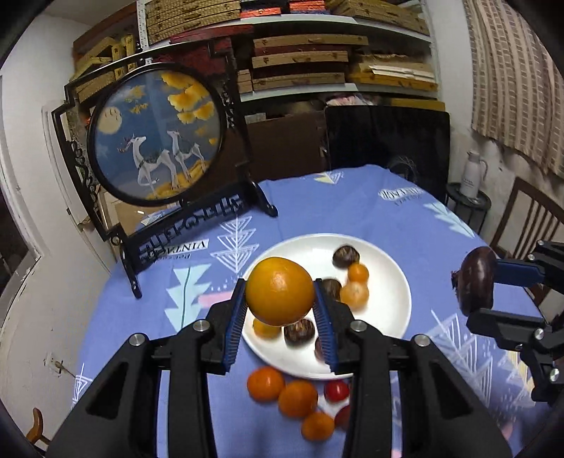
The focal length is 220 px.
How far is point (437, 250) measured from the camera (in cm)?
34.3

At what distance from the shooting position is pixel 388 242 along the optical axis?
39.3 centimetres

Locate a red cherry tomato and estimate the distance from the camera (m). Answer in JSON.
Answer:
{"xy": [337, 391], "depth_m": 0.186}

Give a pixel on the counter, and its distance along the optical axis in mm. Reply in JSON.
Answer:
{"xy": [398, 215], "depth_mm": 450}

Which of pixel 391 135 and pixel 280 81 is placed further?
pixel 391 135

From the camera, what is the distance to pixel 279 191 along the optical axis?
2.088 feet

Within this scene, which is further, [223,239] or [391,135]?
[391,135]

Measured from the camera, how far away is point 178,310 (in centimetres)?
33.3

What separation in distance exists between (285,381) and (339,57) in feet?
4.43

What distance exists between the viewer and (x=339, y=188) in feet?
1.98

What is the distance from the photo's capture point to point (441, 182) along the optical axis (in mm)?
1234

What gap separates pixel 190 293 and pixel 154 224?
6.99 inches

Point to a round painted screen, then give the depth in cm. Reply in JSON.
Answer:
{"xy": [155, 134], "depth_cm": 35.0}

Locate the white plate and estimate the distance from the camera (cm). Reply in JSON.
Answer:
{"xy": [395, 317], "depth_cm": 25.3}

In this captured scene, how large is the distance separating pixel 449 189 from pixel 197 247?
56.50 inches

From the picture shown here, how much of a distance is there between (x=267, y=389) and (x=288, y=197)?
492 mm

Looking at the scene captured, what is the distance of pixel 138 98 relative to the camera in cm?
29.3

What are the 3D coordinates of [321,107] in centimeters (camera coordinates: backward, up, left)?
(-112.6, 74.1, -25.5)

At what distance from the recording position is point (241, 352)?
0.27 m

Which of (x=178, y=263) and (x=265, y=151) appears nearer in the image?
(x=178, y=263)

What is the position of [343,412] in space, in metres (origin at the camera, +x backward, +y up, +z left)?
(-0.157, -0.186, -0.066)
